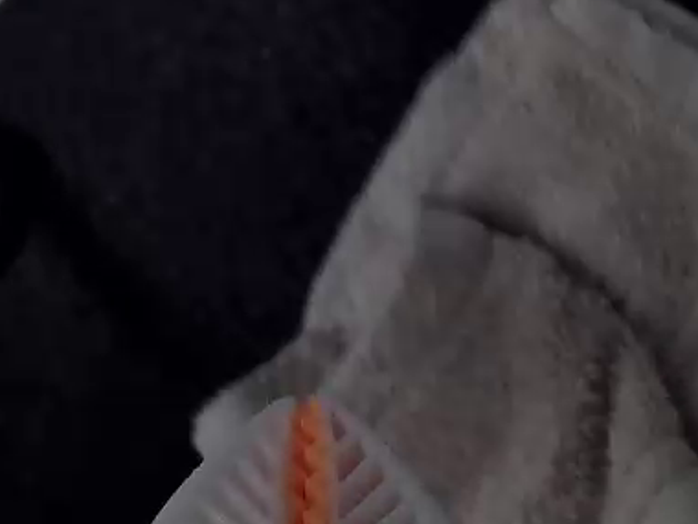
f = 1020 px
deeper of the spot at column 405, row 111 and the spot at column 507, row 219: spot at column 405, row 111
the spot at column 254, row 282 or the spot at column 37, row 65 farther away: spot at column 37, row 65
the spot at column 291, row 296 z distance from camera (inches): 10
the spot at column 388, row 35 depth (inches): 10
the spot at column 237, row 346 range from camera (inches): 10
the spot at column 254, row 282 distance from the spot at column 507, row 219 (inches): 3
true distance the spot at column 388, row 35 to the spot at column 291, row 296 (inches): 3
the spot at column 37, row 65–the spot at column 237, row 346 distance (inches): 7
